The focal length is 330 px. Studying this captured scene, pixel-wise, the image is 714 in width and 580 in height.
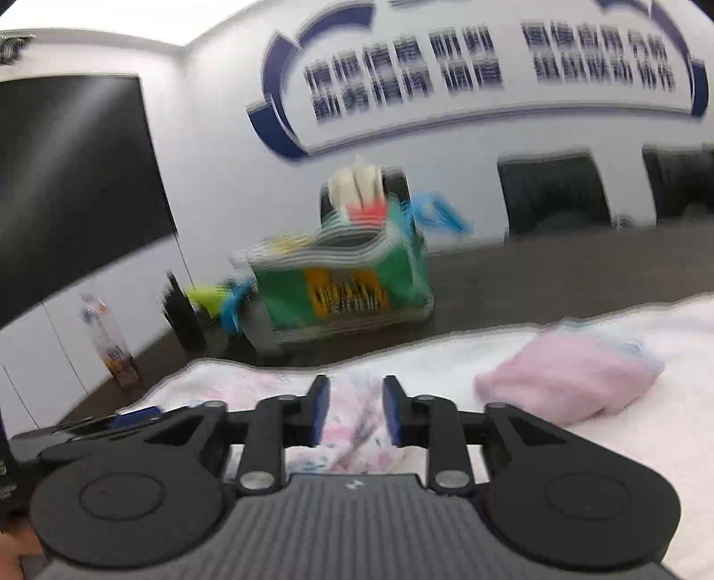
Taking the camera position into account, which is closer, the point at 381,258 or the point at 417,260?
the point at 381,258

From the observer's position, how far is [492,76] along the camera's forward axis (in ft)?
5.679

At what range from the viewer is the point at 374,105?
2023 mm

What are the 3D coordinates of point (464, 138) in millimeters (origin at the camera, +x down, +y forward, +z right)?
(-1118, 1981, 734)

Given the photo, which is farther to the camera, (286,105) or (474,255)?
(286,105)

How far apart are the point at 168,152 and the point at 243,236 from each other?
0.969 m

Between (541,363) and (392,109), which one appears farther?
(392,109)

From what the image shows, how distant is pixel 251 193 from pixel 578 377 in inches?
104.82

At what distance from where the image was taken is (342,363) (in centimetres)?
43.8

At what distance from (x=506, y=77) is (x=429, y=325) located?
218.9 cm

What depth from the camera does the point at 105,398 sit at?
0.484m

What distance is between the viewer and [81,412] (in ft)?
1.467

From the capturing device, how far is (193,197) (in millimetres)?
2339

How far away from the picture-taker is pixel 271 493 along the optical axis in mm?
52

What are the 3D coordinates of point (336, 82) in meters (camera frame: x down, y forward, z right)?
(-1.581, 1.999, -0.147)

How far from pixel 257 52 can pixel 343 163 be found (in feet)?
3.984

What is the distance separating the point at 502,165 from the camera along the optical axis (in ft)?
4.093

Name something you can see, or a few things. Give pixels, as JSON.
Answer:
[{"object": "white cloth", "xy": [654, 431]}]
